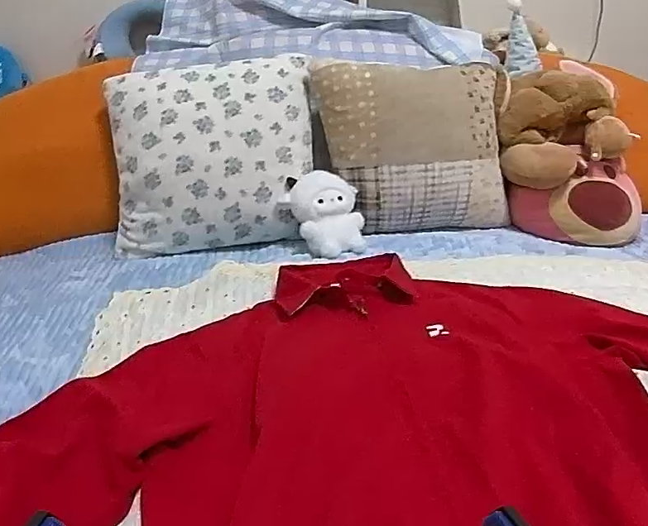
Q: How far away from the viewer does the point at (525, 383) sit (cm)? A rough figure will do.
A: 50 cm
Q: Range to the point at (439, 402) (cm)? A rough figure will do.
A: 50 cm
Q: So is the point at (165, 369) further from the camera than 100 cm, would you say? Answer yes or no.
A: No
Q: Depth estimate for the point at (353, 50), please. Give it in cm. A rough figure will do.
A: 106 cm
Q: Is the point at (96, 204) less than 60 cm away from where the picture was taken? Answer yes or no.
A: No
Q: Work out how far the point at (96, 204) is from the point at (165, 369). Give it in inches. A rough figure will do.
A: 23 in
